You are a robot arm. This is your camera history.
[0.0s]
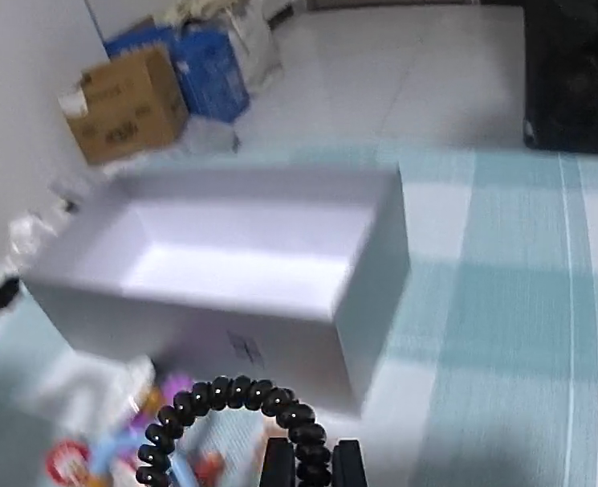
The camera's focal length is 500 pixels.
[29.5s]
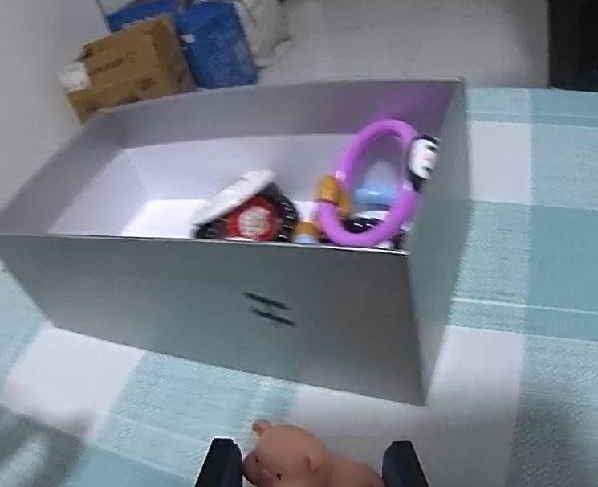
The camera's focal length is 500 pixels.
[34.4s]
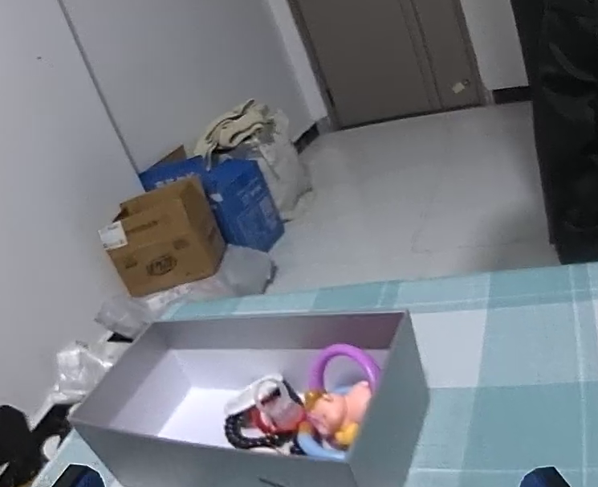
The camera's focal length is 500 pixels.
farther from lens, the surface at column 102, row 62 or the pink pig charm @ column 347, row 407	The surface at column 102, row 62
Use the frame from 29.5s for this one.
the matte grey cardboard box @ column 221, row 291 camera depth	13.8 cm
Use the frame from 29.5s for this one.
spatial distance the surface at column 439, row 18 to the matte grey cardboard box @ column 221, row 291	177.0 cm
